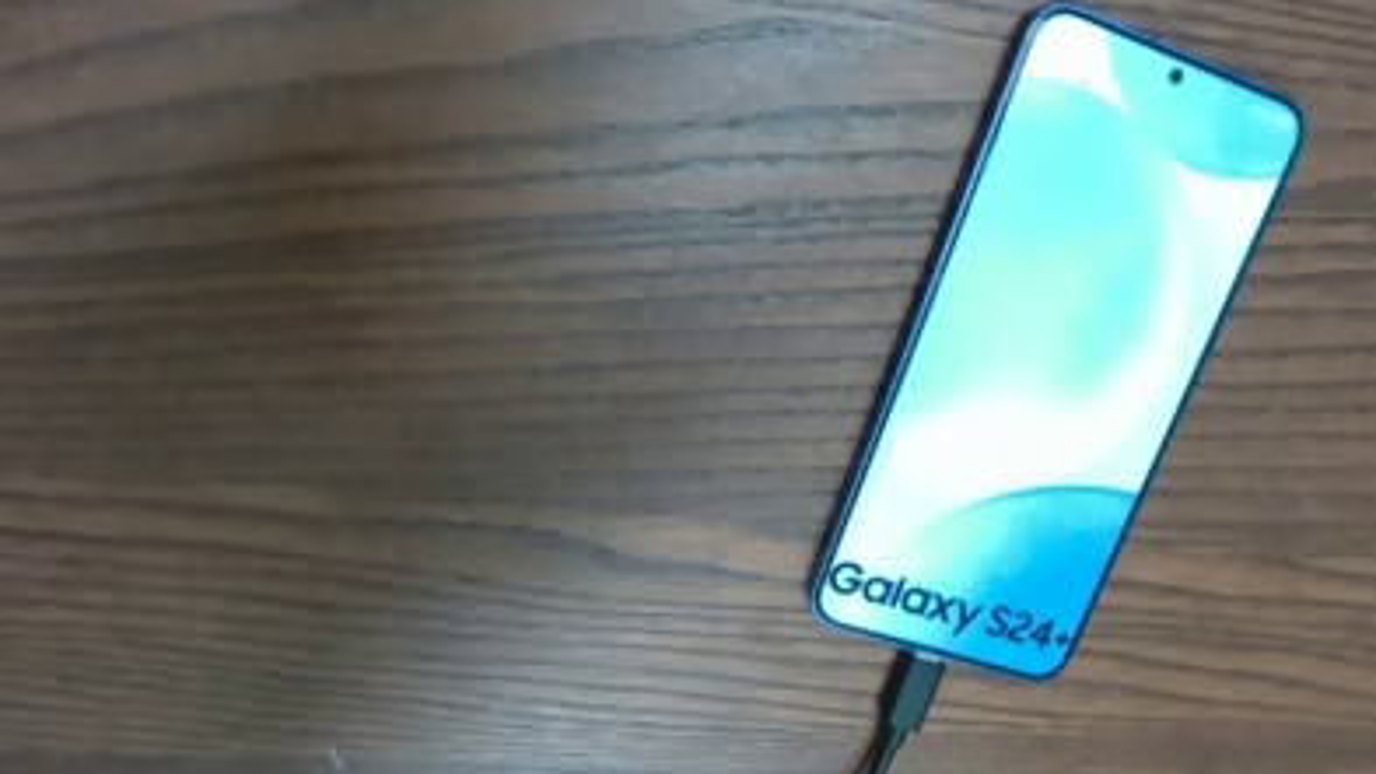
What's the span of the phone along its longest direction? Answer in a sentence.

It's 16.0 centimeters long.

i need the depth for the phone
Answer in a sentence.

That's 27.4 centimeters.

